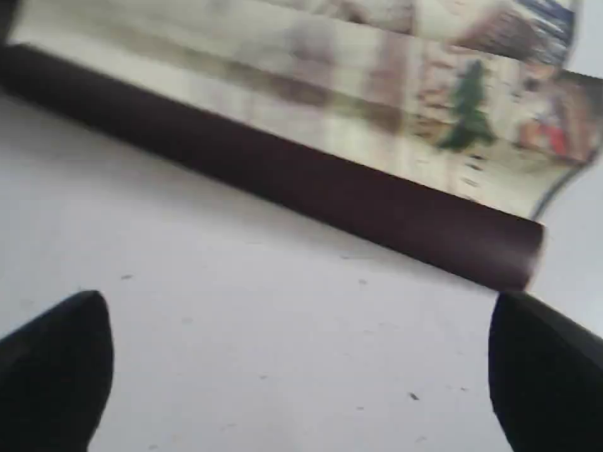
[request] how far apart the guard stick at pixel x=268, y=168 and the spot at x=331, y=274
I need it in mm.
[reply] 45
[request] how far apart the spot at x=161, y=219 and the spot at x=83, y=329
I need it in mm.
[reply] 69
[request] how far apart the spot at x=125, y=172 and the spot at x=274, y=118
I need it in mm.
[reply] 49
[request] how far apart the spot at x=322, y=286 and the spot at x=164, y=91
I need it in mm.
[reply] 82
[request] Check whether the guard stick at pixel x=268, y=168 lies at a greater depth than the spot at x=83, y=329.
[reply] Yes.
